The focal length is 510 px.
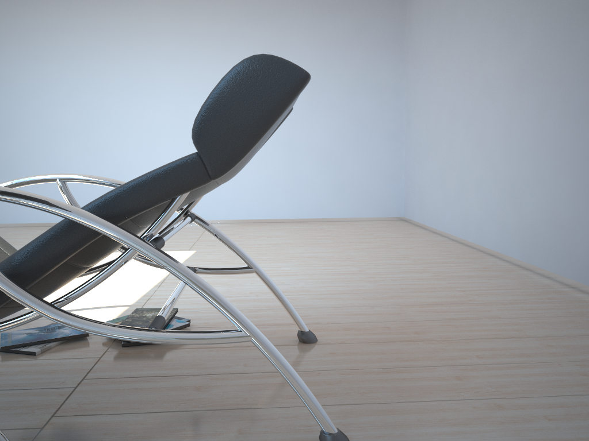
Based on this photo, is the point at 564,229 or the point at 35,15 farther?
the point at 35,15

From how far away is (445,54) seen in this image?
469 cm

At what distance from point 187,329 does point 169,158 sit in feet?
13.3

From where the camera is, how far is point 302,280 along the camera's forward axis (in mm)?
3055

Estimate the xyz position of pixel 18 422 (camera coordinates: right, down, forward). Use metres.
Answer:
(-0.75, 0.55, 1.40)

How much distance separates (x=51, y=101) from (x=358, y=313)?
192 inches

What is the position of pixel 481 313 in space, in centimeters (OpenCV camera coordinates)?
(87, 43, 236)

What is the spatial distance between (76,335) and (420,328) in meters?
1.41

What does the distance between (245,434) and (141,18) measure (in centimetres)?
546

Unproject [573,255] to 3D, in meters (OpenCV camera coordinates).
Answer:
(1.54, 0.19, 2.81)

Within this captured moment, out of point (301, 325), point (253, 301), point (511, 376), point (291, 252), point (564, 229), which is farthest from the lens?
point (291, 252)

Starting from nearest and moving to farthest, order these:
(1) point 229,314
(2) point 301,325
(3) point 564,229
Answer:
(1) point 229,314 → (2) point 301,325 → (3) point 564,229

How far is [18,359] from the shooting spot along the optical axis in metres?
1.86

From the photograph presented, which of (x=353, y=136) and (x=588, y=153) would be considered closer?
(x=588, y=153)

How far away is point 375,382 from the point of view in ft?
5.34

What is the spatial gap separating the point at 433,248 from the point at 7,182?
10.3ft

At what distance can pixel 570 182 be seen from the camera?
2.83 meters

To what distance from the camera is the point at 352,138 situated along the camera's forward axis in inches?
237

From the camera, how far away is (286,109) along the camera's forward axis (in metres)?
1.19

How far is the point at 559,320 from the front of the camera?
2246mm

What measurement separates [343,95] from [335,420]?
5.01 meters

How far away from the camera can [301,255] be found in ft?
12.8

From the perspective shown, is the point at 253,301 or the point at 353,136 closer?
the point at 253,301
